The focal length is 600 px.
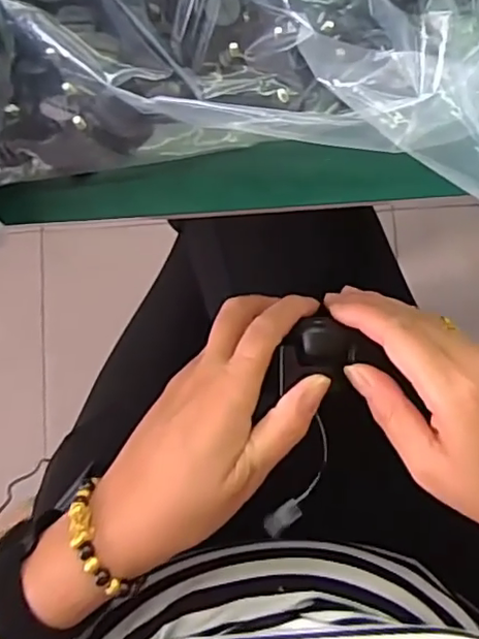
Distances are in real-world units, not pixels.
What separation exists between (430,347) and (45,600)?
0.719 ft

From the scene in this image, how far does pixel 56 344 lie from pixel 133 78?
0.890 metres

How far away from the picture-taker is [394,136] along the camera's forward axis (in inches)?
9.55

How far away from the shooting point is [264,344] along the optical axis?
1.061ft

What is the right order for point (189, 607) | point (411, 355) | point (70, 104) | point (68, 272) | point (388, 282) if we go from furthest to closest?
1. point (68, 272)
2. point (388, 282)
3. point (189, 607)
4. point (411, 355)
5. point (70, 104)

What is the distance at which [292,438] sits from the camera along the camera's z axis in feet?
1.057

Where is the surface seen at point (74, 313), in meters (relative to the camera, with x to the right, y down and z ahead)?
(-0.281, -0.020, 1.116)

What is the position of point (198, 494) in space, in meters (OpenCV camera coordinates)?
(-0.017, 0.081, 0.314)

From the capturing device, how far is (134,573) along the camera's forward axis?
0.322 metres

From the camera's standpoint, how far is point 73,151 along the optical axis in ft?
0.914

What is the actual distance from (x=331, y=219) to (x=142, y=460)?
193 millimetres

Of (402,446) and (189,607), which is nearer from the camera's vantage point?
(402,446)

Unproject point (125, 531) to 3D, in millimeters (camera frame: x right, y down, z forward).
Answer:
(-51, 97, 321)

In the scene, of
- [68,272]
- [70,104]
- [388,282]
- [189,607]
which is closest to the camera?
[70,104]

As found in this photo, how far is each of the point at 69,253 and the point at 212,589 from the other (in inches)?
31.36

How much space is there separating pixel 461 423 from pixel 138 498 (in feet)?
0.524

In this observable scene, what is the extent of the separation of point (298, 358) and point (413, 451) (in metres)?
0.074

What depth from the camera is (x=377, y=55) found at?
0.257 meters

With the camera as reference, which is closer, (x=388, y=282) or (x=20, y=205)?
(x=20, y=205)

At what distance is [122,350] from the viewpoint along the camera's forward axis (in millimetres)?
537

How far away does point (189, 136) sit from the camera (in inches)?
11.11

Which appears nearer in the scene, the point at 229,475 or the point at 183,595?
the point at 229,475

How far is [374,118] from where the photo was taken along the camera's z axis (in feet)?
0.800
